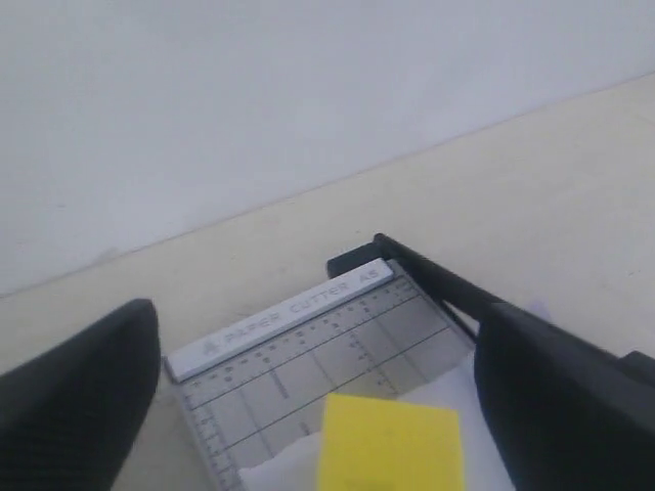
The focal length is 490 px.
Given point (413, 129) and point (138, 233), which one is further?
point (413, 129)

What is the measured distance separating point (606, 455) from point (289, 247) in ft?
1.20

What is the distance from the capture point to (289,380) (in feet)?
0.99

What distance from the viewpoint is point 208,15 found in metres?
0.33

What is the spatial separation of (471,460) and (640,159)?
16.06 inches

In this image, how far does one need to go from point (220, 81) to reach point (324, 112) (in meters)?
0.10

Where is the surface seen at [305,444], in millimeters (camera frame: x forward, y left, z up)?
(274, 8, -122)

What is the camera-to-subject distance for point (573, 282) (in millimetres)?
401

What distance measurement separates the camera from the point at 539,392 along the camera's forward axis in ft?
0.30

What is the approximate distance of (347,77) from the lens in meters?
0.42

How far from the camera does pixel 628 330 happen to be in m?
0.37

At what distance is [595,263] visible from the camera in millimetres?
416

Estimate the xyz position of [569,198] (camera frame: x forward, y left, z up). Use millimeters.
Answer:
(474, -238, 24)

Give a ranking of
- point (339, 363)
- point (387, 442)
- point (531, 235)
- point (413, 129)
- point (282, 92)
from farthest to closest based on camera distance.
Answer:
point (413, 129) > point (531, 235) > point (282, 92) > point (339, 363) > point (387, 442)

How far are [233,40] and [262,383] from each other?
0.762 ft

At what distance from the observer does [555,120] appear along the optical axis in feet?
1.88

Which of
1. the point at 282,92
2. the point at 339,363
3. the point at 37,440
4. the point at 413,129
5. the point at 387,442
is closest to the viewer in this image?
the point at 37,440

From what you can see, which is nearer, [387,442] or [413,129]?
[387,442]

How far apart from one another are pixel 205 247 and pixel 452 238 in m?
0.22

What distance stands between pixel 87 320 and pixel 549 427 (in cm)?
36.7

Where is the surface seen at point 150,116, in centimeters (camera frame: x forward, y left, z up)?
(35.6, 12.2, 7.7)

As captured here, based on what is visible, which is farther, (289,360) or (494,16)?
(494,16)

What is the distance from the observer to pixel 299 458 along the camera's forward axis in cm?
26.8
